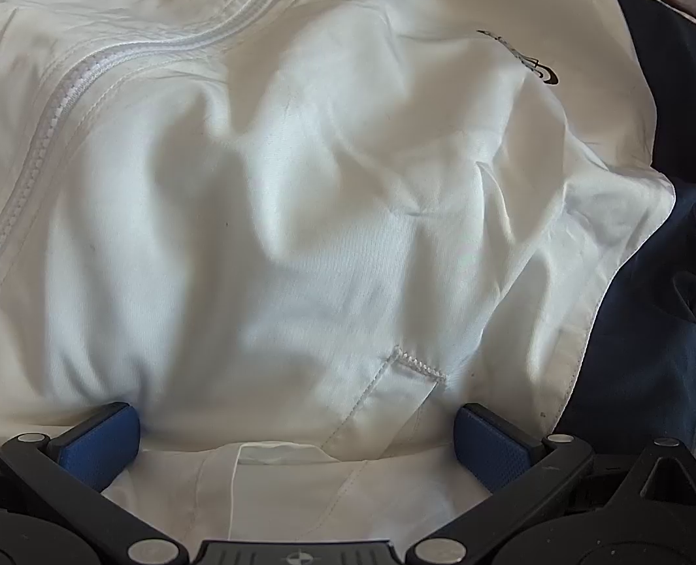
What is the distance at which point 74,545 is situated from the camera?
0.05 metres

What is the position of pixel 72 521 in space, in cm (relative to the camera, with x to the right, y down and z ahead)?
(-4.0, 3.6, 5.8)

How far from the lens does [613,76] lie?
227mm

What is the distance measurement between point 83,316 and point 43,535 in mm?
98

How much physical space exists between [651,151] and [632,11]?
0.10 meters

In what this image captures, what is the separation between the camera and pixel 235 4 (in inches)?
8.29

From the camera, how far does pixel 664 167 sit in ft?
0.70

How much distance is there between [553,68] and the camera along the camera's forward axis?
0.773 ft

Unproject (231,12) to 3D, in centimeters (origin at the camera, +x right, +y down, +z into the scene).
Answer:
(-5.4, -13.3, 20.8)

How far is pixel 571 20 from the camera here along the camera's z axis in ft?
0.78

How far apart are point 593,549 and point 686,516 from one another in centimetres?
2.0

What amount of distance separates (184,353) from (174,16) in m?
0.17

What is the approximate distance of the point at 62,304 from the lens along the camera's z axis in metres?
0.14

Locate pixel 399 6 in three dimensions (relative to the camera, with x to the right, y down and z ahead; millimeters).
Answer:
(30, -144, 227)

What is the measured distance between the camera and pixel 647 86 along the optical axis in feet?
0.72

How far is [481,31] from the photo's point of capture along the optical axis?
0.24 meters
